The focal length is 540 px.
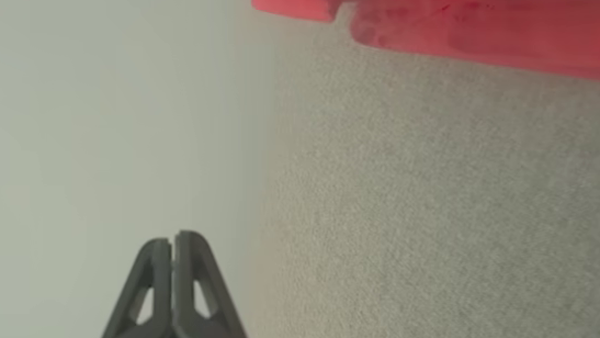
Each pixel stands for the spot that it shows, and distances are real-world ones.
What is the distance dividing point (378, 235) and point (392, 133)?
0.050 m

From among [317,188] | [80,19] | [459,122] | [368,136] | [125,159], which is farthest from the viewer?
[125,159]

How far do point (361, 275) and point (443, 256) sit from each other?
68 millimetres

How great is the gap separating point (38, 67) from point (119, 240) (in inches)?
13.13

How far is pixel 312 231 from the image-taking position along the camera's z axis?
0.356 metres

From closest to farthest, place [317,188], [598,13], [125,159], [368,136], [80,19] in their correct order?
1. [598,13]
2. [368,136]
3. [317,188]
4. [80,19]
5. [125,159]

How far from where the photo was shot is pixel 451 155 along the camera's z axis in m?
0.225

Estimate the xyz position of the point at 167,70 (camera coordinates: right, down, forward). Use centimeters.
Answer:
(-19.7, -14.8, 79.6)

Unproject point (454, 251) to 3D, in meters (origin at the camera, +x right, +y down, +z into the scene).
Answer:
(0.057, 0.032, 0.224)

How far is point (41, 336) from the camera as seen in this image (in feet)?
3.149

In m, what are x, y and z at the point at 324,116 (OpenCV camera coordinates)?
(0.013, -0.031, 0.339)

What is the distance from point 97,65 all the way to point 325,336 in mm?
588

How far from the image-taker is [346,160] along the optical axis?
30.7cm

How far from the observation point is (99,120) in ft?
2.629

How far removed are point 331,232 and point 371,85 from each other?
0.090 meters

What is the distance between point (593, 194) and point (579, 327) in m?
0.040

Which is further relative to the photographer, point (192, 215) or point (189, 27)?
point (192, 215)

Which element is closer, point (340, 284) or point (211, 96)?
point (340, 284)

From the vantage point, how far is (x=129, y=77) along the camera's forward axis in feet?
2.575

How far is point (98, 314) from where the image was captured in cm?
96.6

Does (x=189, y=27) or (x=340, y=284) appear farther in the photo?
(x=189, y=27)

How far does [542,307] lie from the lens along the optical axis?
0.621ft

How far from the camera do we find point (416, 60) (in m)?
0.245
